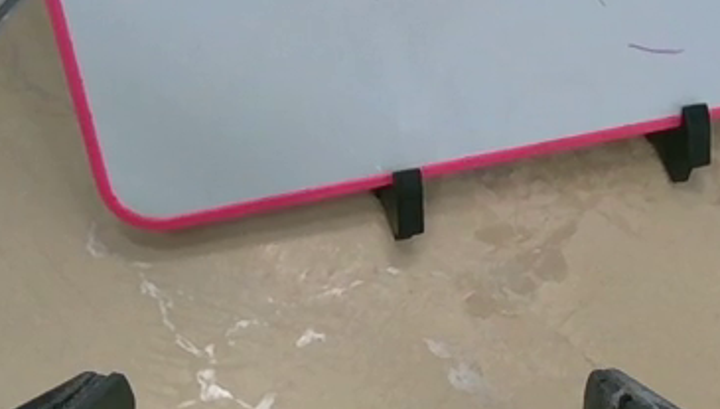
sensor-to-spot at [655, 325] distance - 40.3 cm
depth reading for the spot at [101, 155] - 36.6 cm
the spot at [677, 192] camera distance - 43.6 cm
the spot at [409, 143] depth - 39.0 cm
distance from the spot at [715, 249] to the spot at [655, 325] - 5.5 cm
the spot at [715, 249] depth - 42.4 cm
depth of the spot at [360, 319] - 39.1 cm
